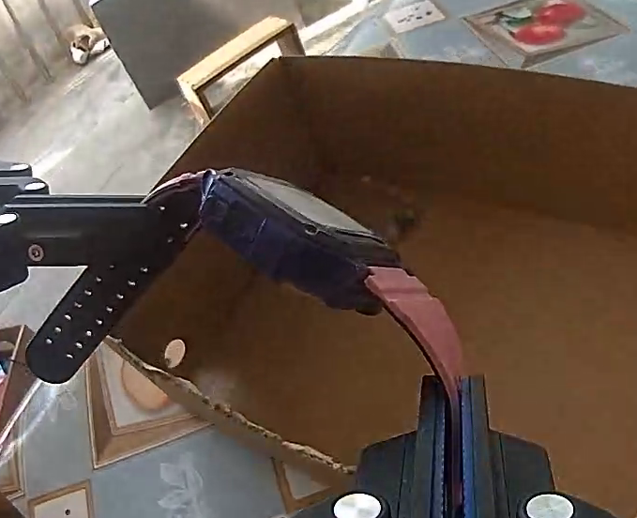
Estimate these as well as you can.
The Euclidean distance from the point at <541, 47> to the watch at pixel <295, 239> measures 42.1 cm.
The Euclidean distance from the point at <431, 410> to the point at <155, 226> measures 9.8 cm.
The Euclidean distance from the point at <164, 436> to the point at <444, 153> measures 23.6 cm.
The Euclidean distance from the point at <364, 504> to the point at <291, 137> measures 32.8 cm.
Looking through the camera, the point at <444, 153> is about 33.8 cm away.
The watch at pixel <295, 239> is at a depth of 11.5 cm.
